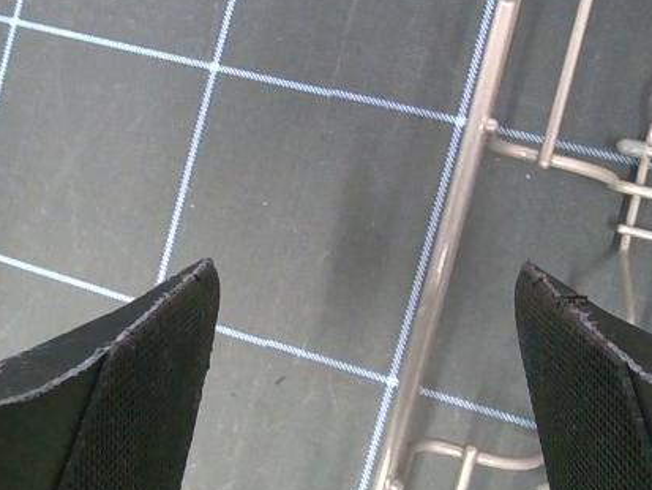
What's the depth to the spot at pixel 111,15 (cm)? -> 28
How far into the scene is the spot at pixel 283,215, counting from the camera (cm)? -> 26
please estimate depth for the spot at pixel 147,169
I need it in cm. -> 28
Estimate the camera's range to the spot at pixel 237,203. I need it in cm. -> 27
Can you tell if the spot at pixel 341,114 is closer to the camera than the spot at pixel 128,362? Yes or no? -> no
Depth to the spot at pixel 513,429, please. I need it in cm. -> 24
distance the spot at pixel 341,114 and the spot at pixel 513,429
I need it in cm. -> 14
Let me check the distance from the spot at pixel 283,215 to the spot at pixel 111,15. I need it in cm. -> 12
